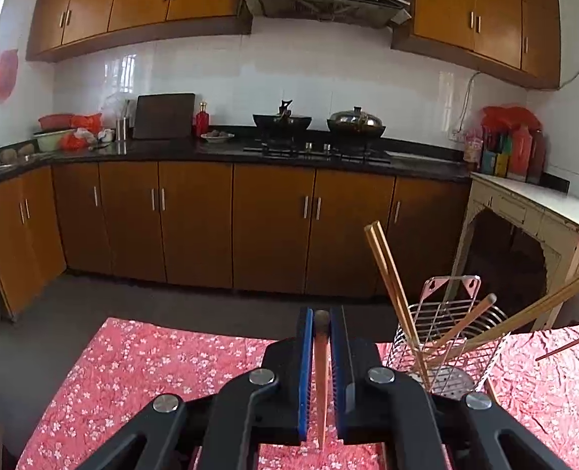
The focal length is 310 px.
- The spot at pixel (315, 154) and the red floral tablecloth seen at (132, 389): which of them is farther from the lens?
- I'd go with the spot at pixel (315, 154).
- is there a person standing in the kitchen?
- no, there's nobody in view.
- the spot at pixel (479, 195) vs the spot at pixel (541, 209), which is further away
- The spot at pixel (479, 195) lies farther out.
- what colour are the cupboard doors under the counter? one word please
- brown
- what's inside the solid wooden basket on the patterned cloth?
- the basket is actually made of wire, and it has wooden sticks in it.
- How far would I have to move to get from the spot at pixel (295, 305) to the red floral tablecloth seen at (132, 389) in a straight line in feet?
- 4.3 feet or so.
